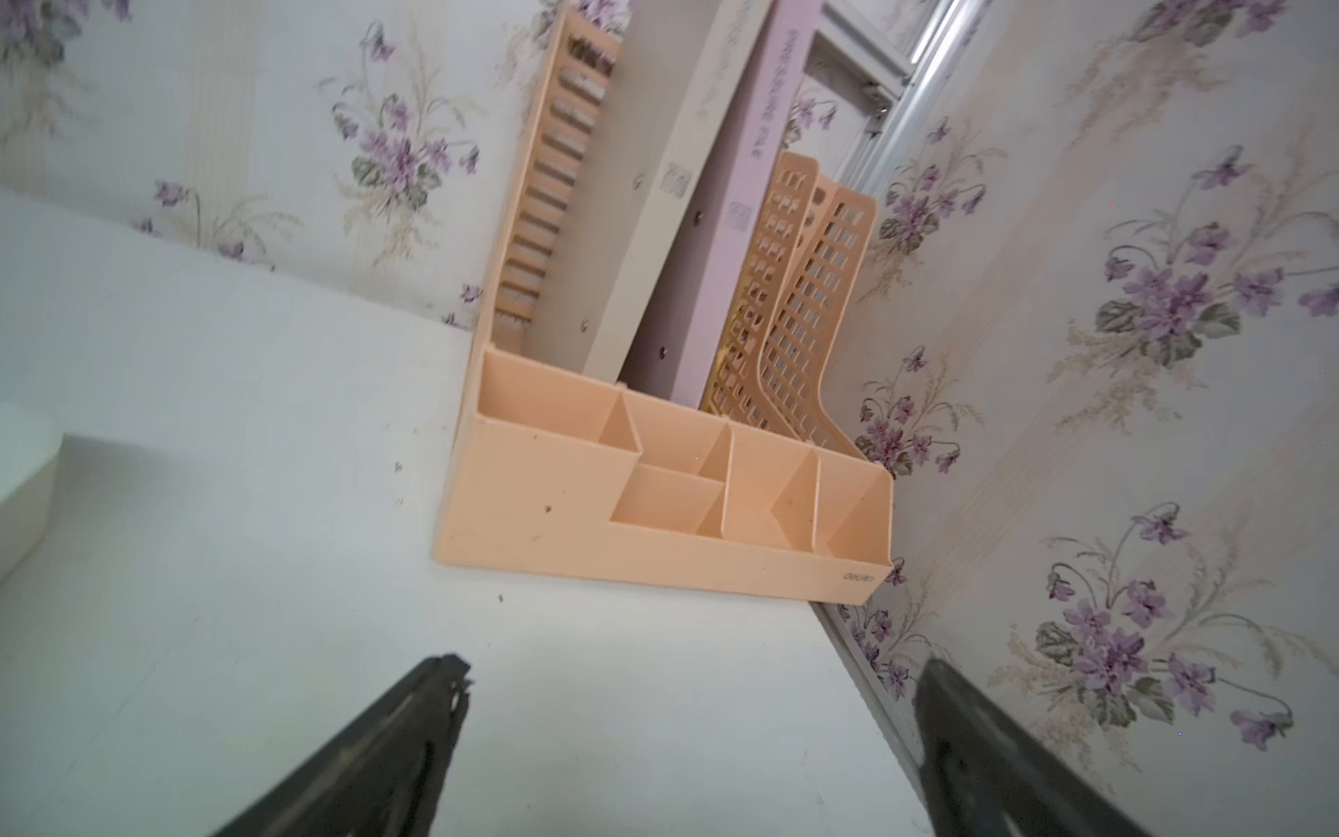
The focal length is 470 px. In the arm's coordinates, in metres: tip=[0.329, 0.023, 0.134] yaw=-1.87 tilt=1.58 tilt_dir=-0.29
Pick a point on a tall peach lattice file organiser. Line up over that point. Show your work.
Tall peach lattice file organiser: pixel (653, 508)
Where the gripper would land: below the image
Offset right in the image ≈ 0.026 m
Offset up in the image ≈ 0.184 m
Image right, in the arm's axes = (cos(yaw), sin(yaw)) = (cos(-1.87), sin(-1.87)) = (-0.295, -0.956)
Image up, in the arm's axes = (-sin(yaw), cos(yaw)) = (0.956, -0.295)
Move = offset right · image right + offset up · image up = 0.026 · (-0.295, -0.956) + 0.184 · (0.956, -0.295) = (0.168, -0.079) m
Target = tip + move = (0.329, 0.023) + (0.168, -0.079) = (0.497, -0.056) m
Length of the move = √(0.168² + (-0.079)²) = 0.186 m
Already lined up (within 0.02 m)? 0.186 ≥ 0.02, so no
